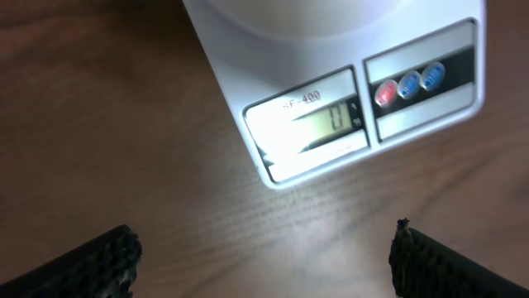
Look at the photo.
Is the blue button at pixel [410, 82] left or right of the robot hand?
Right.
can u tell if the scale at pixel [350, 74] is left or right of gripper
Right.
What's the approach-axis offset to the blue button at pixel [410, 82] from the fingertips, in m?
0.091 m.
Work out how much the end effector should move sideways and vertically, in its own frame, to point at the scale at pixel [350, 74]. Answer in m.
Right: 0.049 m and up: 0.043 m.
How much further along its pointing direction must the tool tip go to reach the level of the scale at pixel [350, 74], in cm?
8.6 cm.
